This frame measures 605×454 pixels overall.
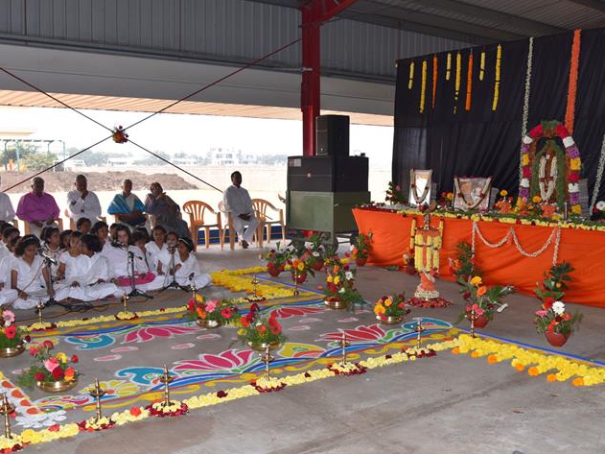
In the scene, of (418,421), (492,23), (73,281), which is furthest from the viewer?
(492,23)

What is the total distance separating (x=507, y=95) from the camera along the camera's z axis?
429 inches

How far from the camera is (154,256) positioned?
332 inches

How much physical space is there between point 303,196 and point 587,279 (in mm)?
5948

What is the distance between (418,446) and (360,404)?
0.75 meters

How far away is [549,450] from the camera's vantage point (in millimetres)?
3650

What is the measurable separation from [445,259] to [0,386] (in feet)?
21.0

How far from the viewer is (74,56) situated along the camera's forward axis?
11396mm

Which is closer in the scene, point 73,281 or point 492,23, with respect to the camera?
point 73,281

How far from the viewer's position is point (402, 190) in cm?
1292

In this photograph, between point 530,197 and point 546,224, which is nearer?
point 546,224

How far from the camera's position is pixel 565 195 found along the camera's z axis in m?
9.09

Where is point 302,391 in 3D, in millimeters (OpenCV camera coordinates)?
(2, 1239, 4710)

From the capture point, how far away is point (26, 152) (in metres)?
14.3

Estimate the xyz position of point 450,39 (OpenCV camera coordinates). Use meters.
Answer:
(4.01, -5.08, 16.88)

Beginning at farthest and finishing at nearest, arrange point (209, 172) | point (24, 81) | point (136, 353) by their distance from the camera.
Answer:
point (209, 172)
point (24, 81)
point (136, 353)

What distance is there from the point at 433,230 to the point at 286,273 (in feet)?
9.85

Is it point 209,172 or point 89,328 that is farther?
point 209,172

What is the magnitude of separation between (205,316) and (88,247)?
2.11 meters

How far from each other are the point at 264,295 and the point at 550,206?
4.14 m

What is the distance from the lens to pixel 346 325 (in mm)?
6597

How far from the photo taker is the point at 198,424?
13.4 ft

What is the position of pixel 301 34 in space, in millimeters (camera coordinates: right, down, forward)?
(-13, -4252, 13895)
